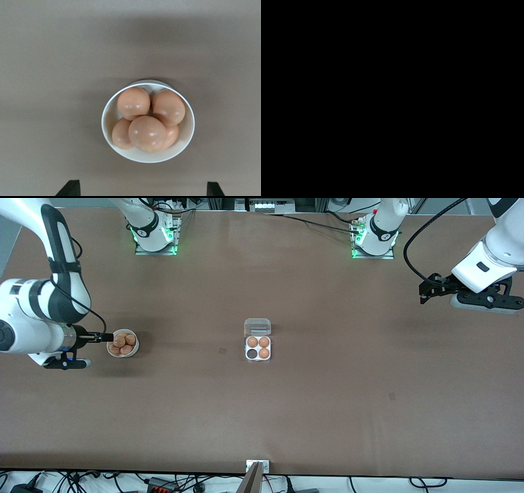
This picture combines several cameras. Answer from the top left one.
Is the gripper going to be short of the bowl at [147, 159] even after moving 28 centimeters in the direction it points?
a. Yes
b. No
b

